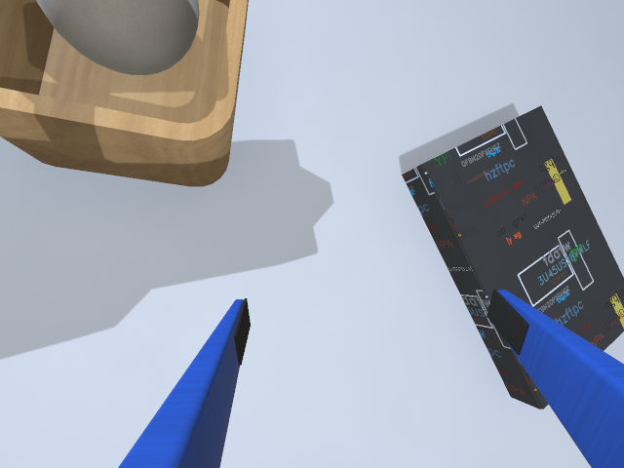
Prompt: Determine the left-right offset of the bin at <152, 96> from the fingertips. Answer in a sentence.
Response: I need to move sideways to line up with the bin, and the move is 10.4 cm left.

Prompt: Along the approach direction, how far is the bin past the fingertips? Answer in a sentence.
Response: In the pointing direction, the distance still to close between the jaws and the bin is 11.6 cm.

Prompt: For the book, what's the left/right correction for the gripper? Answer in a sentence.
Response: The lateral move that lines the hand up with the book is 12.6 cm right.

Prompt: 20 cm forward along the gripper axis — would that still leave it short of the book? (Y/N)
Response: N

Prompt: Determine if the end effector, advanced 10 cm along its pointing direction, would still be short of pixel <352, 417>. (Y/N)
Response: N

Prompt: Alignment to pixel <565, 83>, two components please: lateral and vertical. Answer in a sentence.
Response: Lining up the fingers on pixel <565, 83> means moving them 21.1 cm right and 6.5 cm up.

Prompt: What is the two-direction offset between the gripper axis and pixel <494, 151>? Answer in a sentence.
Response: To center pixel <494, 151> on the tool axis, the gripper moves 11.1 cm right and 2.1 cm up.

